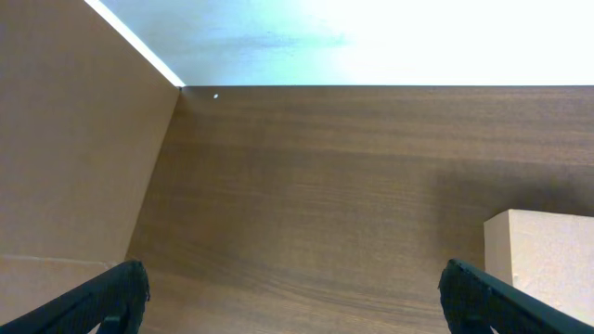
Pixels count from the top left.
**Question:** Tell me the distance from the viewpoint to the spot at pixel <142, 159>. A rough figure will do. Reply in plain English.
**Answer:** The distance from the camera to the spot at pixel <142, 159> is 654 millimetres.

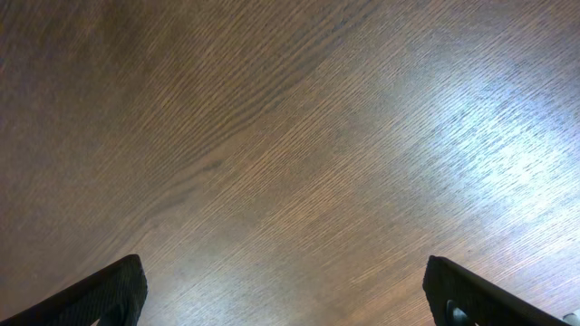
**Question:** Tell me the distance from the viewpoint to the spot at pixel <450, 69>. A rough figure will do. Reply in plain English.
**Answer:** The distance from the camera to the spot at pixel <450, 69> is 216 millimetres.

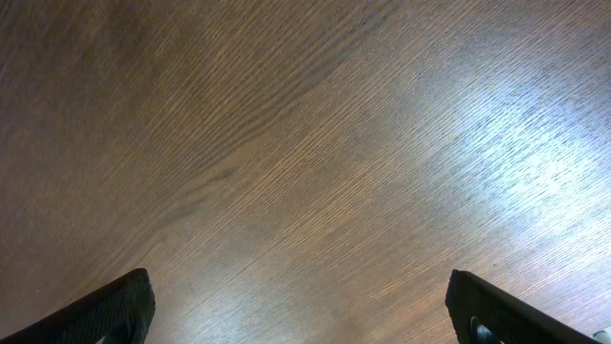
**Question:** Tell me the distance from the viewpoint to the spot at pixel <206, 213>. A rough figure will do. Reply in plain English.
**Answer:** The distance from the camera to the spot at pixel <206, 213> is 270 millimetres.

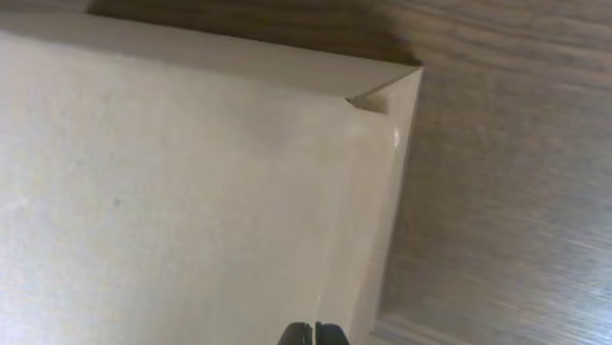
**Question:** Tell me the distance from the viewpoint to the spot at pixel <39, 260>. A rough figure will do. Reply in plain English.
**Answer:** The distance from the camera to the spot at pixel <39, 260> is 170 millimetres.

